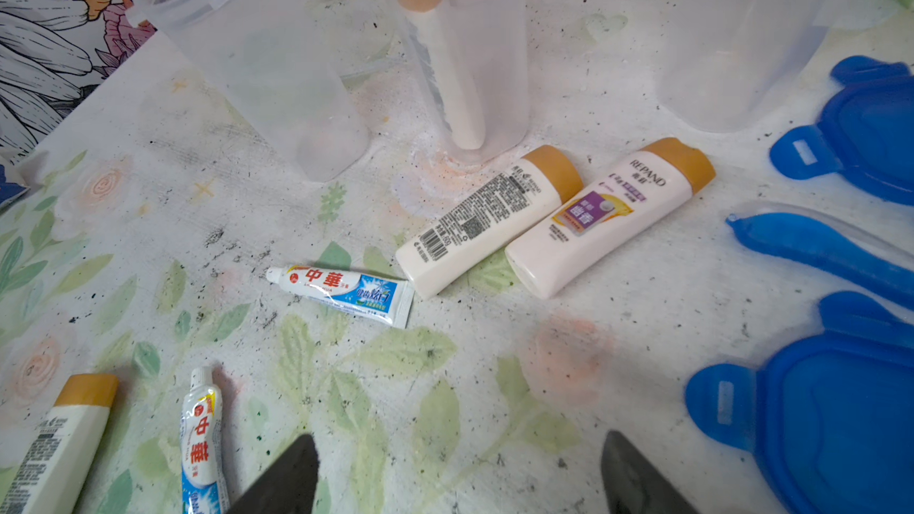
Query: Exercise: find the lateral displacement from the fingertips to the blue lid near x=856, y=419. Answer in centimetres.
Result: Right 16.4 cm
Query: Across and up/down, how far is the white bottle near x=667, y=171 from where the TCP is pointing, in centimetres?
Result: Right 11.4 cm, up 3.3 cm
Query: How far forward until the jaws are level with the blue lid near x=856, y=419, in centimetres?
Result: About 4.1 cm
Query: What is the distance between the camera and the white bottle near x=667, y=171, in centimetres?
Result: About 19.7 cm
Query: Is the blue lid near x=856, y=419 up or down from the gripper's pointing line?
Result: Down
